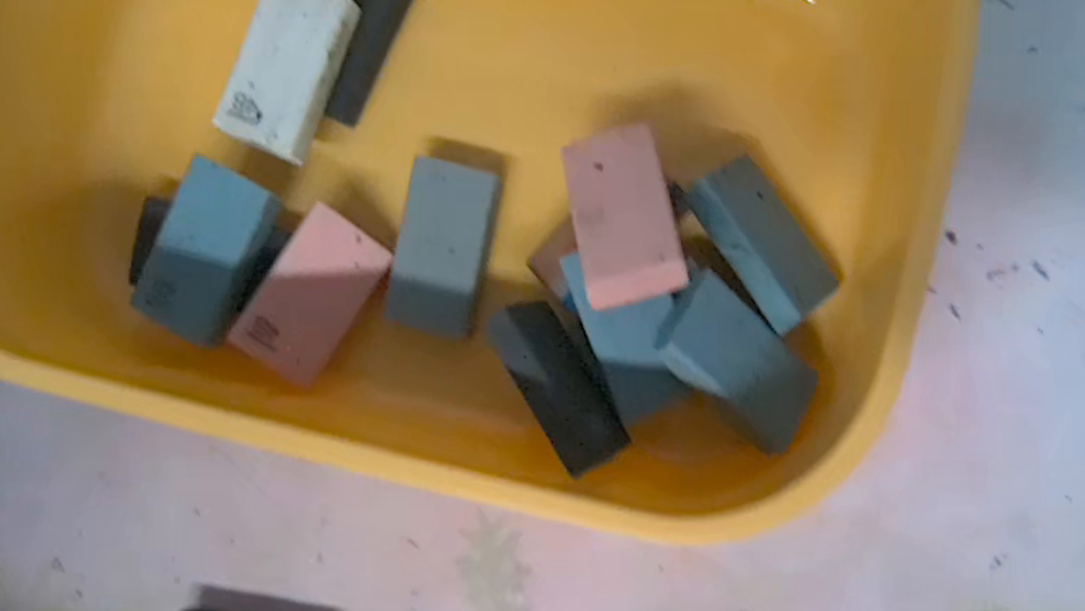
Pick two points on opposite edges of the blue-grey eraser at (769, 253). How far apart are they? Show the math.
Physical size ≈ 4.4 cm
Edges: (712, 171), (811, 312)
Size in pixels = sqrt((811 - 712)^2 + (312 - 171)^2) = 172 px
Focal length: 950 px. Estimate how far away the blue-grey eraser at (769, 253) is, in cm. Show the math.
Distance from the camera = focal length * physical size / size in pixels = 950 * 4.4 / 172 = 24.3 cm
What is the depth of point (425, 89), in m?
0.281
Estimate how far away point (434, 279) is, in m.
0.270
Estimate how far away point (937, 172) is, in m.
0.211
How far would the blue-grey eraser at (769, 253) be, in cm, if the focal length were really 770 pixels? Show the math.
Distance from the camera = focal length * physical size / size in pixels = 770 * 4.4 / 172 = 19.7 cm
